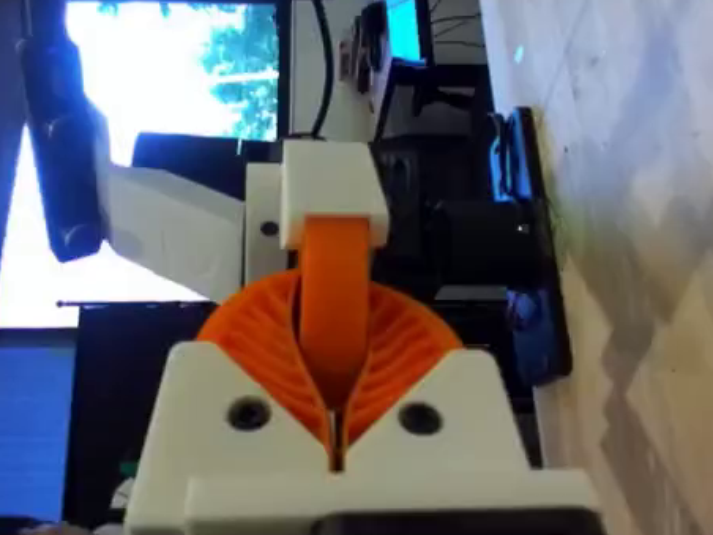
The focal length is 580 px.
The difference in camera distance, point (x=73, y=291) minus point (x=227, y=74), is -0.52 meters.
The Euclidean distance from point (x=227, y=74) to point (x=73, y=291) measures 1.51 meters.
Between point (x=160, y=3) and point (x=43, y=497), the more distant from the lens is point (x=160, y=3).
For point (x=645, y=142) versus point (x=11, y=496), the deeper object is point (x=11, y=496).
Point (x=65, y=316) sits 2.79 meters from the camera.
